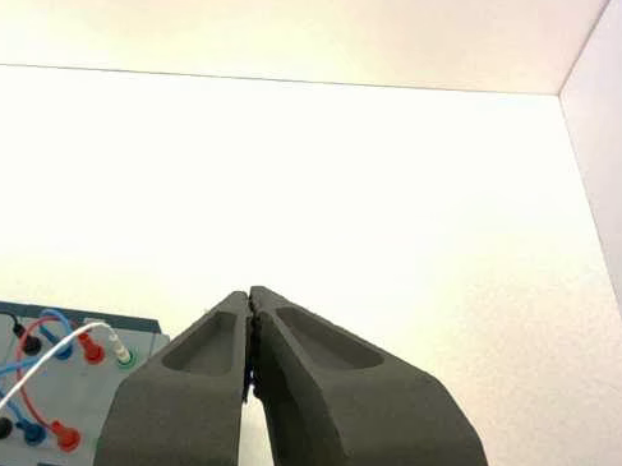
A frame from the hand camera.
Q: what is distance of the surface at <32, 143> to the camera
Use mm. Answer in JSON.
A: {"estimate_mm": 543}
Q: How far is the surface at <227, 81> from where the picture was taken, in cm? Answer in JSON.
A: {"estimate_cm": 61.6}
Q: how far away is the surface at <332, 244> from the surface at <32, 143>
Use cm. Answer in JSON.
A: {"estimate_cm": 33.7}
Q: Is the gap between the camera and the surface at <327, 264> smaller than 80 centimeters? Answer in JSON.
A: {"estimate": true}
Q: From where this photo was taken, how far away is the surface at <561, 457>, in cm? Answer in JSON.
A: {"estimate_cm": 40.7}
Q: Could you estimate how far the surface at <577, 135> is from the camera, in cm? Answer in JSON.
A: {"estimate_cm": 58.0}
